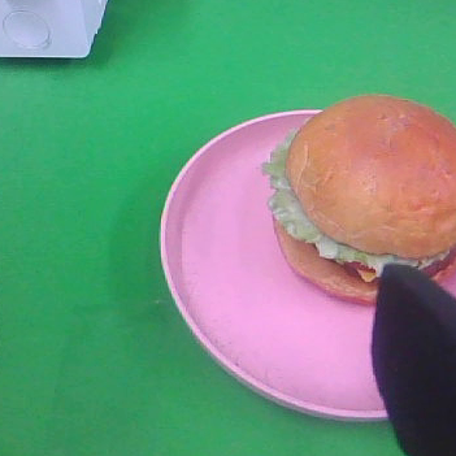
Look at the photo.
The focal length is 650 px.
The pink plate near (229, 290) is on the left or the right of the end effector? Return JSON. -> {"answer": "right"}
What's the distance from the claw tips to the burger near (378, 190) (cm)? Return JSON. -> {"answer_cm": 20.8}
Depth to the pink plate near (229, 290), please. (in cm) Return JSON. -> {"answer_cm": 37.3}
